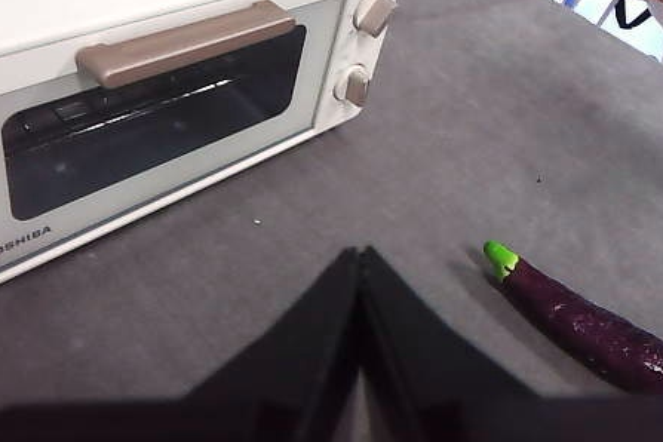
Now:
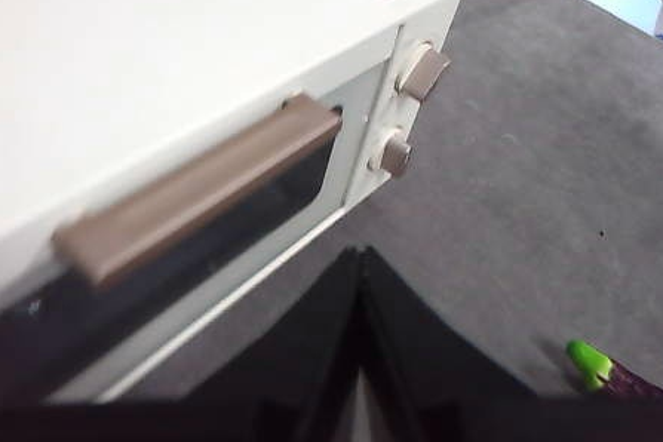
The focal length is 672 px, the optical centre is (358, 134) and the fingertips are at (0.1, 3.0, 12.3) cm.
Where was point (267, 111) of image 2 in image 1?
[240, 7]
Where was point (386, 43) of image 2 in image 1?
out of view
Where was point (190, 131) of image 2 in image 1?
[180, 4]
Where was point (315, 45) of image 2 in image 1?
out of view
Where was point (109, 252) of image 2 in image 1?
[115, 64]
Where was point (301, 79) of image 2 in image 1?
out of view
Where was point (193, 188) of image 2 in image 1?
[180, 41]
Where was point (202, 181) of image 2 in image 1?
[187, 38]
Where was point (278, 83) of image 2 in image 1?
out of view
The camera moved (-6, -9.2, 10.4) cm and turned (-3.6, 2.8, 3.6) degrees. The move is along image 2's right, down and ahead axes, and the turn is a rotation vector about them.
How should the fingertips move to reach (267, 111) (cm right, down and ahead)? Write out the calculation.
In image 1: (240, 7)
Lens distortion: small
Corrected for the turn = (240, 7) rotated by (3.6, -2.8, -3.6) degrees = (195, -30)
Parallax in y = -30 - 111 = -141 px
Pixels from centre = -30 - 134 = -164 px
Depth = (focal length * move down - pixels from centre * move ahead) / parallax = (672 * (-9.2) - (-164) * 10.4) / (-141) = (-6182.4 - (-1705.6)) / (-141) = -4476.8 / (-141) = 31.8 cm
Right of the camera = (x - centre x) * depth / focal length = (267 - 358) * 31.8 / 672 = -4.3 cm
Down from the camera = (y - centre y) * depth / focal length = (111 - 134) * 31.8 / 672 = -1.1 cm
From the fingertips = (right, down, depth) - fingertips = (-4.3, -1.1, 31.8) - (0.1, 3.0, 12.3) = (-4.4, -4.1, 19.5) cm
Would the fingertips close on that exact spot? no
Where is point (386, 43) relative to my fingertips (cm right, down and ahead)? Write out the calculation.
In image 1: out of view, so can't triangulate
Estimated depth: about 37.9 cm
Right of the camera = (x - centre x) * depth / focal length = (386 - 358) * 37.9 / 672 = 1.6 cm
Down from the camera = (y - centre y) * depth / focal length = (43 - 134) * 37.9 / 672 = -5.1 cm
From the fingertips = (right, down, depth) - fingertips = (1.6, -5.1, 37.9) - (0.1, 3.0, 12.3) = (1.5, -8.1, 25.6) cm
Would the fingertips close on that exact spot? no
